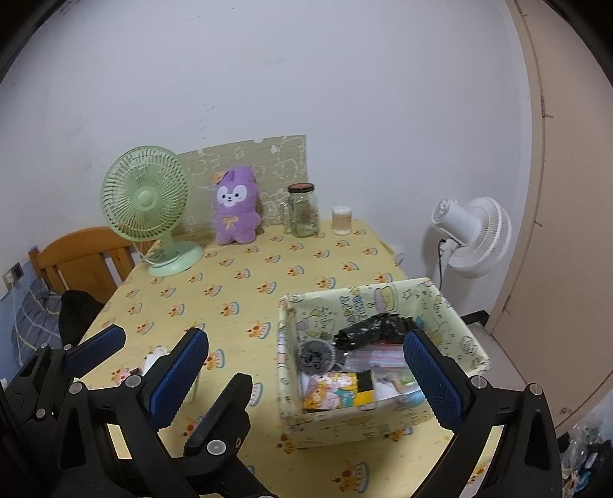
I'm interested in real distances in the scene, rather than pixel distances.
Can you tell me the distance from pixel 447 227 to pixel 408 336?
674 mm

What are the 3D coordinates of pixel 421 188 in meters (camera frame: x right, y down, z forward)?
(0.407, -0.221, 0.753)

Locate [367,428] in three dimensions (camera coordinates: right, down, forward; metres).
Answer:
(0.056, 0.161, 0.164)

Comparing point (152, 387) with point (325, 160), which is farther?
point (325, 160)

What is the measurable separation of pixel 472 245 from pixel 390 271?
385mm

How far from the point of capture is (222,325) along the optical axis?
0.374 meters

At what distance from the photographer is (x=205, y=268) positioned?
0.552 m

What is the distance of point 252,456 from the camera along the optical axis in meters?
0.177

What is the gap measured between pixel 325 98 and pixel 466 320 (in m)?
1.355

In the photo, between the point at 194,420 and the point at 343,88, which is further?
the point at 343,88

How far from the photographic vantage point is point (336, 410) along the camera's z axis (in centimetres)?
14.5

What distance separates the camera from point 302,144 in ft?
2.187

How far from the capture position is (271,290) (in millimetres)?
456

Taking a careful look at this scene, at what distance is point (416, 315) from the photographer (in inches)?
11.69

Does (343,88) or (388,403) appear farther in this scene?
(343,88)

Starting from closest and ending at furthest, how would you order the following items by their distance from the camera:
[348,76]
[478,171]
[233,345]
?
[233,345] → [348,76] → [478,171]

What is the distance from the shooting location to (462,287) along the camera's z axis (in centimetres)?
99.5

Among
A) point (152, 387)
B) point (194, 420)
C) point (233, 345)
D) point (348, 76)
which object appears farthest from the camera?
point (348, 76)

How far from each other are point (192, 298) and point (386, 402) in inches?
16.62

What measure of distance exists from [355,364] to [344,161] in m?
0.609

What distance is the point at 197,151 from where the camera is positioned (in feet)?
2.081

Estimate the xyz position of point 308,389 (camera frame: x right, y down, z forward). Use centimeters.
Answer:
(0.3, 15.5, 23.1)

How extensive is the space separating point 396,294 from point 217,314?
0.306 metres
